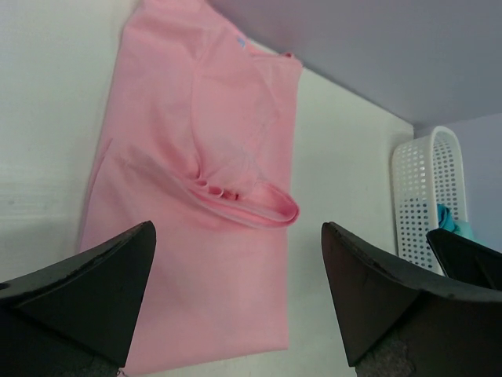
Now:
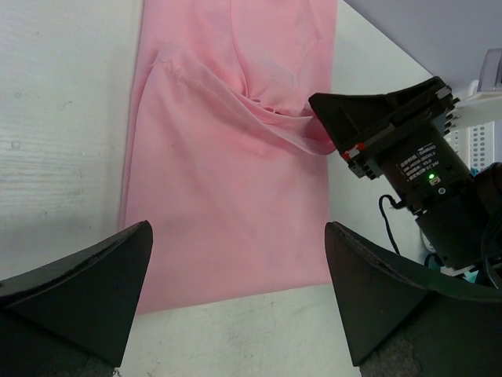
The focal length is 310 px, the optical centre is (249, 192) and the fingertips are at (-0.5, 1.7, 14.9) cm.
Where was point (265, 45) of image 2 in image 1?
[222, 128]
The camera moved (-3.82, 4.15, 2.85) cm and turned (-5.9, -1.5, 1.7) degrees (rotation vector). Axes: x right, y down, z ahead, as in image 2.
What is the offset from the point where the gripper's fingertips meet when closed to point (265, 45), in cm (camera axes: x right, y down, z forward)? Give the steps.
In image 1: (222, 128)
Lens distortion: small
Without the rotation = (222, 128) rotated by (5.9, 1.5, -1.7) degrees = (227, 95)
Disparity in y = 95 - 45 = 50 px
Pixels from centre = 95 - 192 = -97 px
Depth = (focal length * move down - pixels from centre * move ahead) / disparity = (310 * 4.15 - (-97) * 2.85) / 50 = (1286.5 - (-276.45)) / 50 = 1562.95 / 50 = 31.3 cm
Right of the camera = (x - centre x) * depth / focal length = (265 - 249) * 31.3 / 310 = 1.6 cm
Down from the camera = (y - centre y) * depth / focal length = (45 - 192) * 31.3 / 310 = -14.8 cm
From the fingertips = (right, down, depth) - fingertips = (1.6, -14.8, 31.3) - (-0.5, 1.7, 14.9) = (2.1, -16.5, 16.4) cm
If I closed now, would that point be between the fingertips? no
